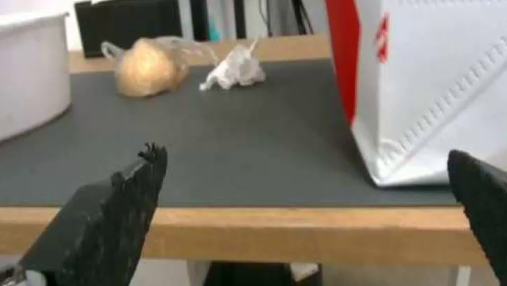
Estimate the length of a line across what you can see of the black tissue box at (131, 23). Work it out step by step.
Real size ≈ 22.2 cm
Endpoints: (80, 30), (179, 18)
Size in the image = √((179 − 80)² + (30 − 18)²) = 100 px
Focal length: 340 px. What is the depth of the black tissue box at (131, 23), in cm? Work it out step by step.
Distance from the camera = focal length × real size ÷ size in the image = 340 × 22.2 ÷ 100 = 75.5 cm
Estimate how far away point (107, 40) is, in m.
0.79
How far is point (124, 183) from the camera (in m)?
0.10
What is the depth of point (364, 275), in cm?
137.5
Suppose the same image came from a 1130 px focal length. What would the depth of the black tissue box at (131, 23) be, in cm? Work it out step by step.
Distance from the camera = focal length × real size ÷ size in the image = 1130 × 22.2 ÷ 100 = 250.9 cm
